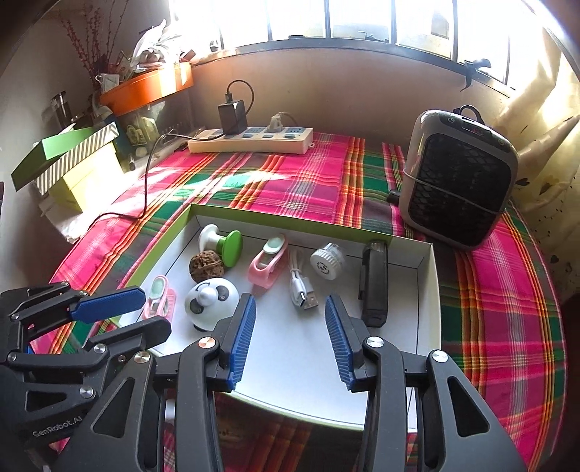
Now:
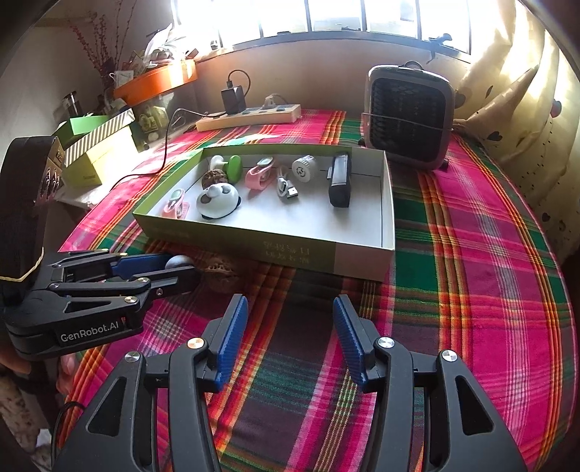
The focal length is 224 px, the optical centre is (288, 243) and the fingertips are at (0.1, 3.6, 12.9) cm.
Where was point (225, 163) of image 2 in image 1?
[220, 240]
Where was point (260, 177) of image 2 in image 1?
[267, 273]
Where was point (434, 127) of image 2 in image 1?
[490, 210]
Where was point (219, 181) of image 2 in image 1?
[213, 273]
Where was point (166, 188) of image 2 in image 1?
[147, 266]
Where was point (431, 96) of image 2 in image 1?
[495, 170]
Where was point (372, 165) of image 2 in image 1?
[413, 258]
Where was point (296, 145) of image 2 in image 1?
[316, 218]
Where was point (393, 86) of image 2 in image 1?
[451, 148]
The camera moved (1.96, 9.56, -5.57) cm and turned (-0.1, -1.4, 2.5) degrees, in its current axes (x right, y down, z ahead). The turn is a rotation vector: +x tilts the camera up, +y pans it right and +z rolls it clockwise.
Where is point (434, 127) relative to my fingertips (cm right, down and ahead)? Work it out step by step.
Same point in image 1: (490, 210)
Lens distortion: too large to triangulate
Depth by eye ≈ 19.4 cm
Right of the camera ≈ 17.1 cm
Down from the camera ≈ -13.6 cm
From the fingertips = (right, down, depth) - fingertips = (17.1, -13.6, 19.4) - (0.1, 3.6, 12.9) = (17.0, -17.2, 6.5) cm
Between the fingers? no
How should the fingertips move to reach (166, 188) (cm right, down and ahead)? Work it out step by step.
Same point in image 1: (147, 266)
Lens distortion: too large to triangulate
Depth by eye ≈ 23.0 cm
Right of the camera ≈ -14.4 cm
Down from the camera ≈ -6.5 cm
From the fingertips = (right, down, depth) - fingertips = (-14.4, -6.5, 23.0) - (0.1, 3.6, 12.9) = (-14.5, -10.1, 10.1) cm
Between the fingers? no
